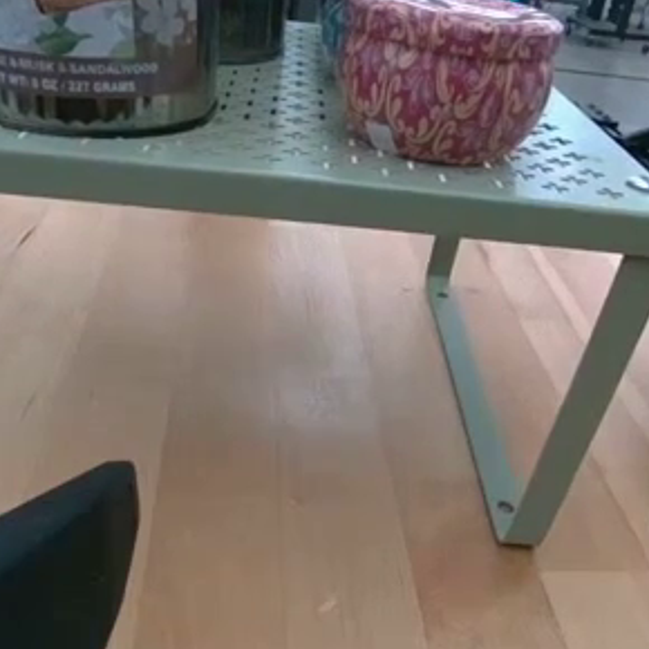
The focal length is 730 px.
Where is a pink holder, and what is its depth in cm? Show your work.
Location: (446, 63)
Endpoints: (341, 61), (546, 91)
Apparent size = √((546 − 341)² + (91 − 61)²) = 207 px
Real size ≈ 5.7 cm
Depth = focal length × real size / apparent size = 730 × 5.7 / 207 = 20.1 cm
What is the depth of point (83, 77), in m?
0.17
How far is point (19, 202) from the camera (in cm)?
45.8
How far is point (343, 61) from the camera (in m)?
0.21
